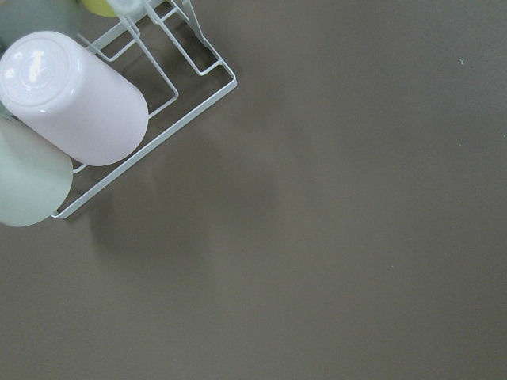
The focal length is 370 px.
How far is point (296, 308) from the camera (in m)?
0.342
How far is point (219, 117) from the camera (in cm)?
37.6
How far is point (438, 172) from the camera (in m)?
0.352
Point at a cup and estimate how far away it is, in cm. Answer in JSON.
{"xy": [64, 93], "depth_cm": 21.4}
